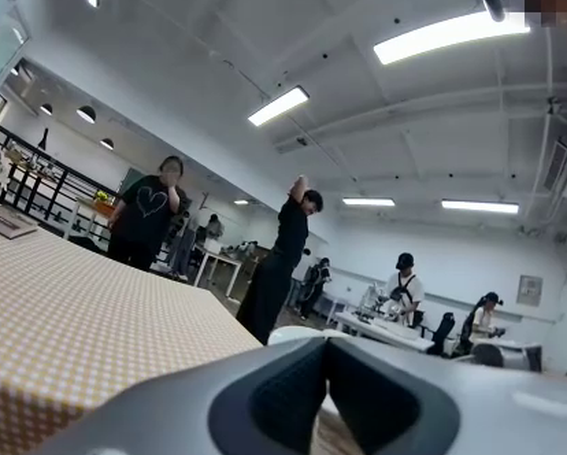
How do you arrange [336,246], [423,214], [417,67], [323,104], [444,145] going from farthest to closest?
[336,246] → [423,214] → [323,104] → [444,145] → [417,67]

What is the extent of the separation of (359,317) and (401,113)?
2758 mm

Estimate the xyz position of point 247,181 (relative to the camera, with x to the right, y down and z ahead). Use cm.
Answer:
(-77.6, -96.8, 437.2)

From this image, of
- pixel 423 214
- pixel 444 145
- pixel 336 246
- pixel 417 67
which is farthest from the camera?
pixel 336 246

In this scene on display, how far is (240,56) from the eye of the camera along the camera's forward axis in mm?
2709

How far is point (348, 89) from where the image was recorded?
8.299 ft

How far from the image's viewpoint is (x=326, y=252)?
17.969 feet

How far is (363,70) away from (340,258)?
430.2cm

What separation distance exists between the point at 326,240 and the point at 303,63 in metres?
4.099

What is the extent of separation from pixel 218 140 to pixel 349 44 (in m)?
2.860

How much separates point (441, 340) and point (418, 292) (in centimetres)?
170.1

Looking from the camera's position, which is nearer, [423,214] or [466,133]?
[466,133]

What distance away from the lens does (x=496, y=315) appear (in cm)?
242.2

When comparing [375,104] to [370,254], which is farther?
[370,254]

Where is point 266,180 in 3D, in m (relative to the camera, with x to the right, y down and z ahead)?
(-0.396, -1.062, 4.645)

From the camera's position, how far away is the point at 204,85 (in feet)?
11.332

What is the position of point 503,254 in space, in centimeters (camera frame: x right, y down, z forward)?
(425.9, 50.6, 267.7)

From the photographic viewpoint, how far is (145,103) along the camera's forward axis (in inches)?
119.89

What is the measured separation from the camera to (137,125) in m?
3.059

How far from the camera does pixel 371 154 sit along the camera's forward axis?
345.3cm

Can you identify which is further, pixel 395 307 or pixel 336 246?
pixel 336 246

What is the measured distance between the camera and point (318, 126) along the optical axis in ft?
11.555

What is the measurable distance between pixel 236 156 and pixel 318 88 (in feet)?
6.973
